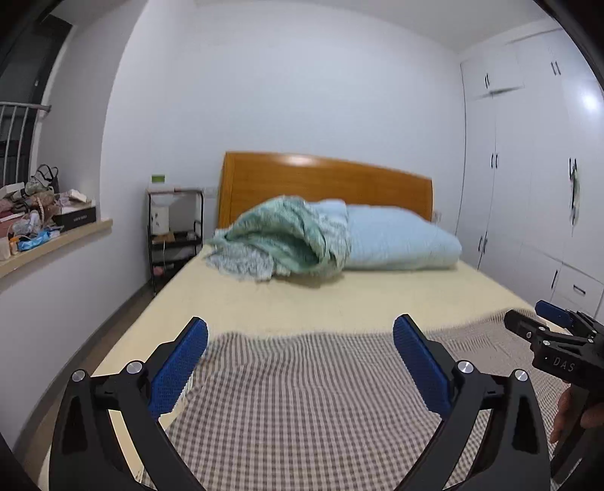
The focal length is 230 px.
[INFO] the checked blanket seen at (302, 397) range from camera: 37 cm
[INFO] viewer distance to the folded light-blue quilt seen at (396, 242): 109 cm
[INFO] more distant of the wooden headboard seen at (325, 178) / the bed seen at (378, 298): the wooden headboard
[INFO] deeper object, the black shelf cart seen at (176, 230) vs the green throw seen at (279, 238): the black shelf cart
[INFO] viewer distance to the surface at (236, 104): 140 cm
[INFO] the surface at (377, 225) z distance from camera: 114 cm
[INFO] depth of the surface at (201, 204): 149 cm
